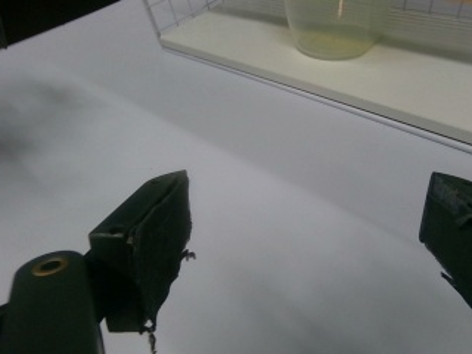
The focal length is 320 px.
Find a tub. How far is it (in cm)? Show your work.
Position in the image: (334, 30)
Opposite edges: (291, 30), (378, 30)
Apparent span = 378 − 291 = 87 px
Physical span ≈ 7.2 cm
Depth = focal length × physical span / apparent span = 320 × 7.2 / 87 = 26.5 cm
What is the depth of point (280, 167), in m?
0.217
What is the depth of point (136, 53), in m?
0.365
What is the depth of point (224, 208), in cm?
19.9
